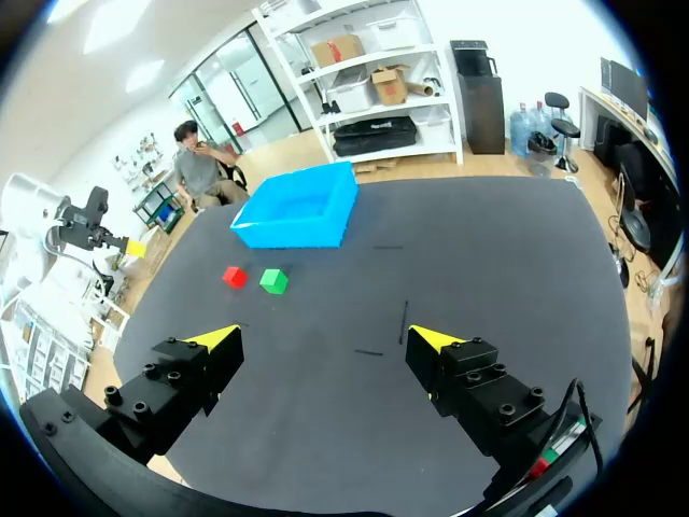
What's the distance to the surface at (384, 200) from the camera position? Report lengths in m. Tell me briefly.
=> Roughly 0.42 meters.
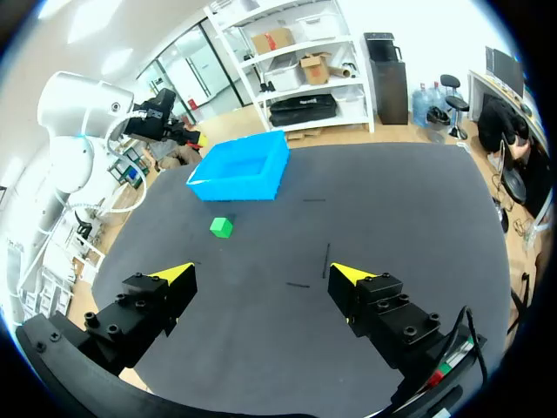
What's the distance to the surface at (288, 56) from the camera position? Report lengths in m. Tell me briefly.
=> Roughly 1.31 meters.
